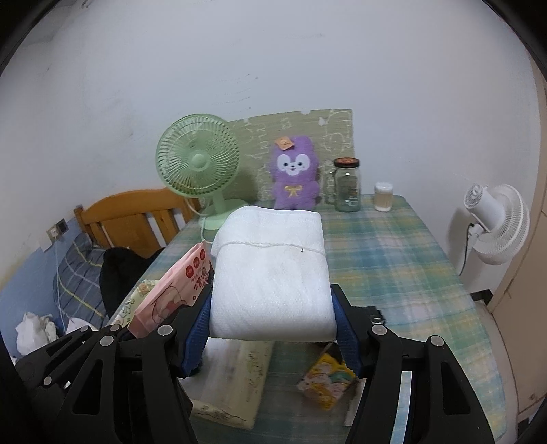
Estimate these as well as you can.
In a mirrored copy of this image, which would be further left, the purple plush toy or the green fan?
the purple plush toy

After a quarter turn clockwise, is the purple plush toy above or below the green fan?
below

